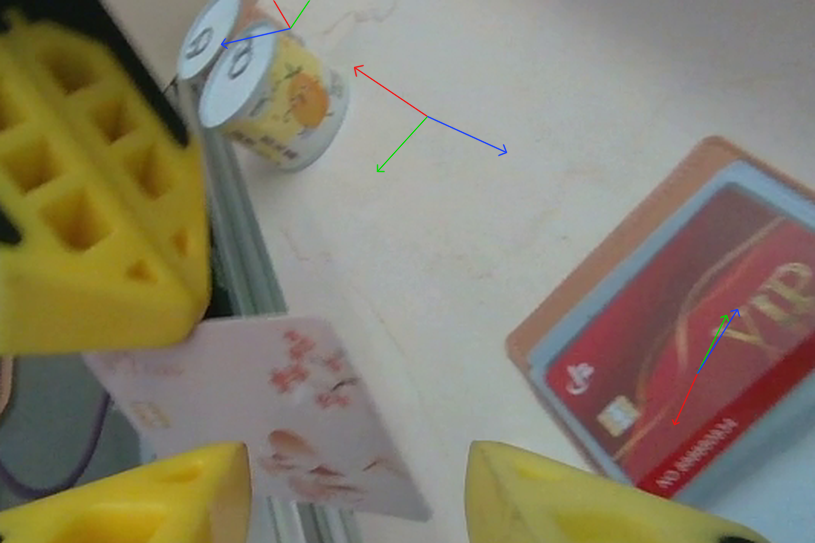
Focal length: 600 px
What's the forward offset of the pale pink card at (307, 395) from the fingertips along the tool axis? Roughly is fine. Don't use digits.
Twenty-four millimetres
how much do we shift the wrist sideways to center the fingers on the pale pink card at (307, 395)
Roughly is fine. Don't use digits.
Left ten millimetres
